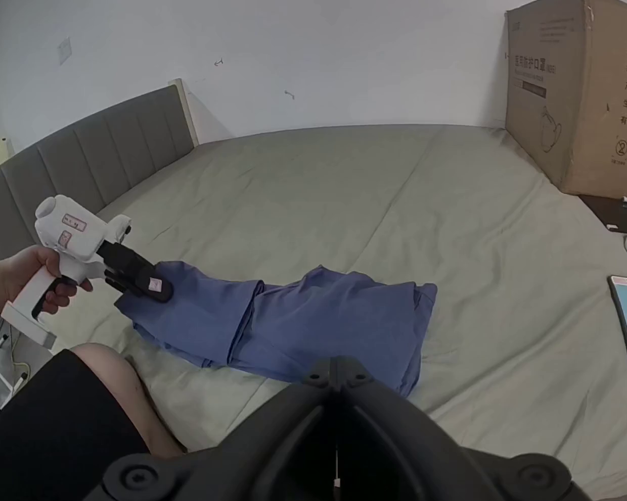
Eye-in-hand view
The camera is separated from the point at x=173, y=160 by 1.28 meters.
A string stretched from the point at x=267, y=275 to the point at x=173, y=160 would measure 1.14 meters.
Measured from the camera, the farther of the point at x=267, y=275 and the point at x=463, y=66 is the point at x=463, y=66.
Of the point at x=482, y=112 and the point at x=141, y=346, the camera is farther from the point at x=482, y=112.
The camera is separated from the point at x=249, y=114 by 1.28 meters.
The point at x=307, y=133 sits 1.14 meters from the camera.
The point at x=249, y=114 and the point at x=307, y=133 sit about 0.36 meters from each other.
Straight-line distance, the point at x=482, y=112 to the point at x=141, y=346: 1.32 meters.
